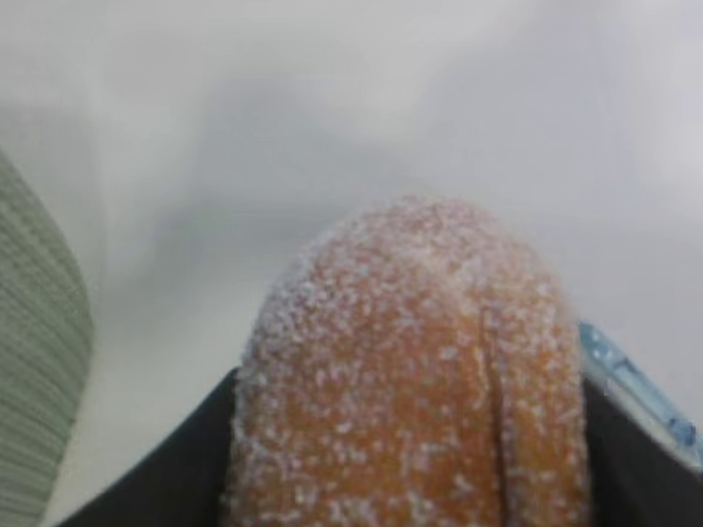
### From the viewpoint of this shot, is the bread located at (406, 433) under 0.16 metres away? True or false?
True

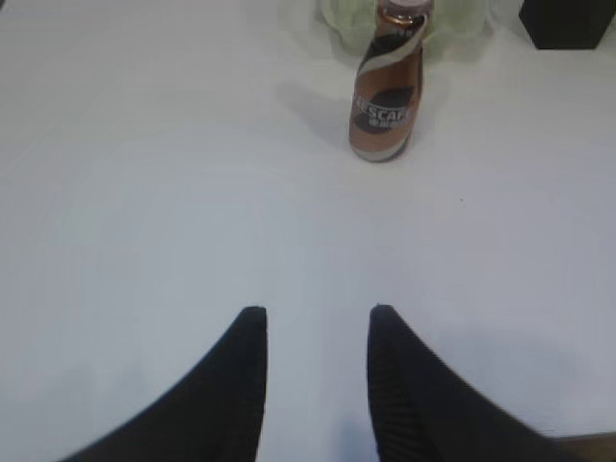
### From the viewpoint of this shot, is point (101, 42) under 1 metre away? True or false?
True

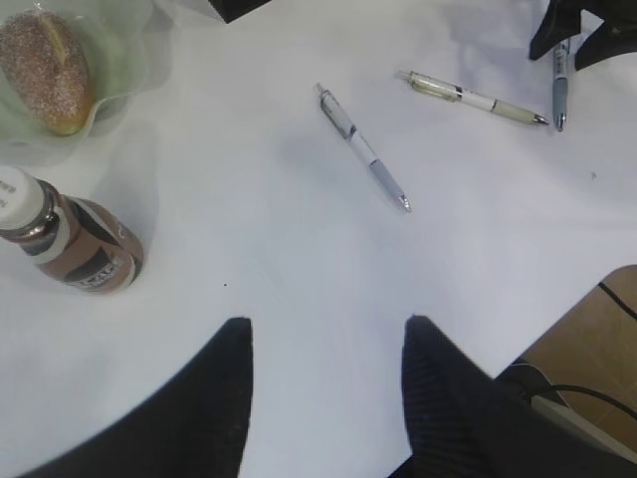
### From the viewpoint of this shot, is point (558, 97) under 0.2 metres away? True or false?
False

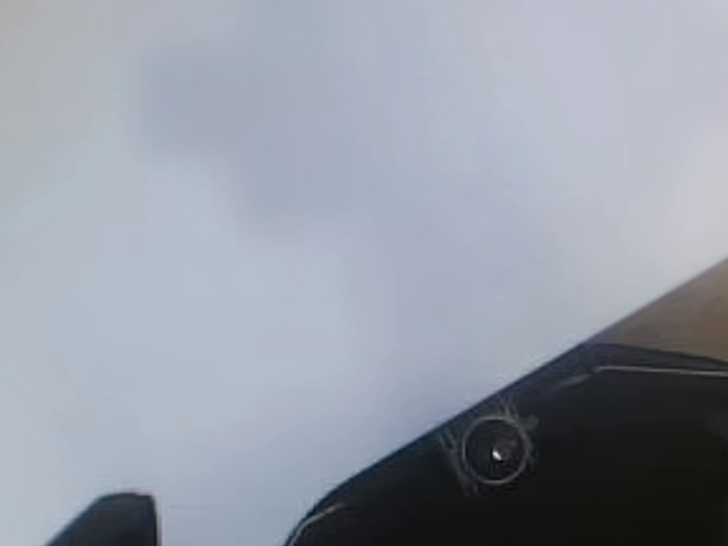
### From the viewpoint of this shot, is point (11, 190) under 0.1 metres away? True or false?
False

